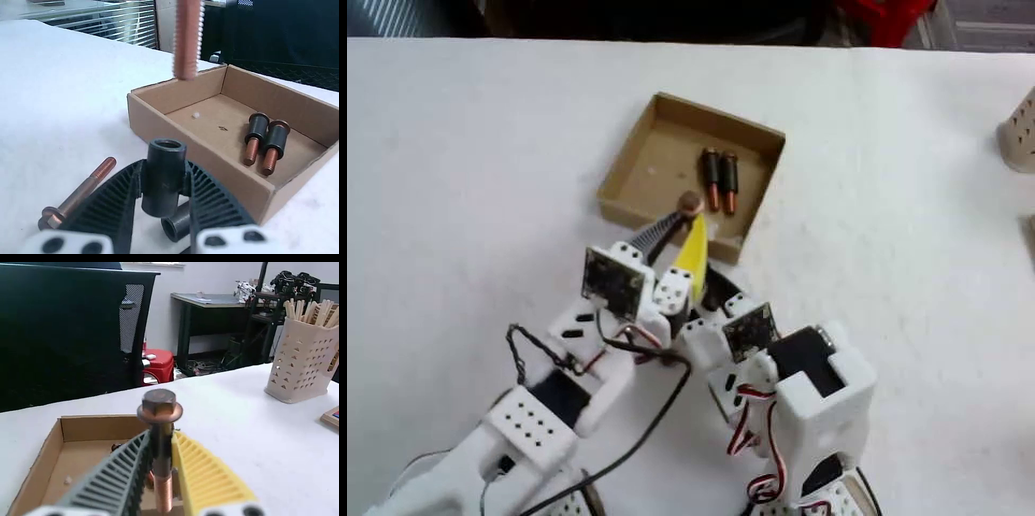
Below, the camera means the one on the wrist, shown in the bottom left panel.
For this image, determine the depth of point (109, 480).
[A] 3.6 in [B] 7.0 in
=> A
please estimate depth for the copper bolt located at (160, 407)
[A] 1.3 in [B] 2.3 in [C] 4.2 in
=> C
For this image, determine the depth of point (137, 469).
[A] 3.9 in [B] 2.0 in
=> A
Need depth of point (134, 471) from the camera.
[A] 8.4 in [B] 18.4 in [C] 3.8 in [D] 40.4 in
=> C
the depth at point (190, 313)?
[A] 78.2 in [B] 120.6 in
=> A
please estimate depth for point (139, 453)
[A] 1.4 in [B] 4.2 in [C] 2.4 in
=> B
Looking at this photo, what's the depth of point (109, 506)?
[A] 3.3 in [B] 5.6 in
=> A
